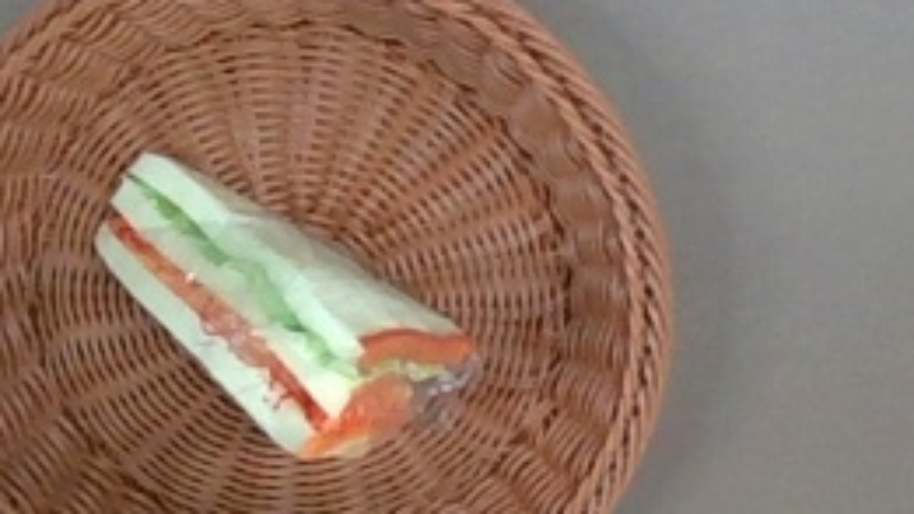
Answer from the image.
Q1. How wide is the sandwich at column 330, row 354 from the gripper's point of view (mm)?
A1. I'd estimate 64 mm.

